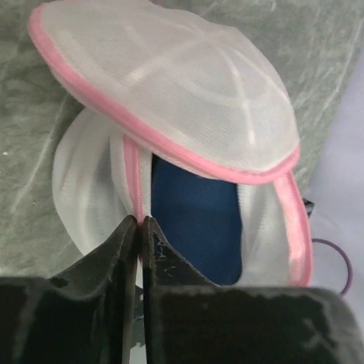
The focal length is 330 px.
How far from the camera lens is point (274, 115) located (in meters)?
0.155

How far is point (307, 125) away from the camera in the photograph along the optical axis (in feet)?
1.601

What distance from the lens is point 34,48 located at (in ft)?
0.601

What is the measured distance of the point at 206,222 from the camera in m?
0.202

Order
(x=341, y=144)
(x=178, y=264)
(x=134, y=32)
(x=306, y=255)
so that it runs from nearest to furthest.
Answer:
(x=178, y=264) < (x=134, y=32) < (x=306, y=255) < (x=341, y=144)

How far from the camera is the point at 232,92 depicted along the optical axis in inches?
5.86

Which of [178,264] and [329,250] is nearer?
[178,264]

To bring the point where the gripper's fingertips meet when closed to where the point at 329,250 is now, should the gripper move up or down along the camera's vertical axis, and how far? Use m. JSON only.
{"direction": "down", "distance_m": 0.111}

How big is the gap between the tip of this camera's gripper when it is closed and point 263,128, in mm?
70

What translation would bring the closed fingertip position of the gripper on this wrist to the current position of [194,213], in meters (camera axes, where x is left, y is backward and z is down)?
(-0.026, -0.050, 0.000)

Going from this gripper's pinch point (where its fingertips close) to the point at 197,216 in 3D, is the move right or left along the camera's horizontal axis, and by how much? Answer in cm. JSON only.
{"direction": "right", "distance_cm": 2.8}

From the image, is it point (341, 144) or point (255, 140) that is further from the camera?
point (341, 144)

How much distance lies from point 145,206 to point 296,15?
0.313m

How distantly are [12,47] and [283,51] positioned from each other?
28.5 centimetres

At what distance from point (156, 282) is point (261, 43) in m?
0.313

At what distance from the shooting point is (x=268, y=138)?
0.152 metres

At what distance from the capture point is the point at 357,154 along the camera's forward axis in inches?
22.86

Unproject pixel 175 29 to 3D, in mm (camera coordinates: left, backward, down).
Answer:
(3, -160, -75)

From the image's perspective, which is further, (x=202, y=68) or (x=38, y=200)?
(x=38, y=200)

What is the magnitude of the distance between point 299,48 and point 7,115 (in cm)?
33.1

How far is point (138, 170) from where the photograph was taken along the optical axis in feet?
0.461

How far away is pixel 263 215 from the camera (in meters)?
0.219

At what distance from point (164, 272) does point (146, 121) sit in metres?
0.067

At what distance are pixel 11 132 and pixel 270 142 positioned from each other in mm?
151

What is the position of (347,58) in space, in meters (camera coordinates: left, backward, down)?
(-0.236, -0.488, -0.176)

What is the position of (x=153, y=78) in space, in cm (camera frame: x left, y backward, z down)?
(1.2, -13.6, -4.3)

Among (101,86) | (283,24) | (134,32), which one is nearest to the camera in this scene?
(101,86)
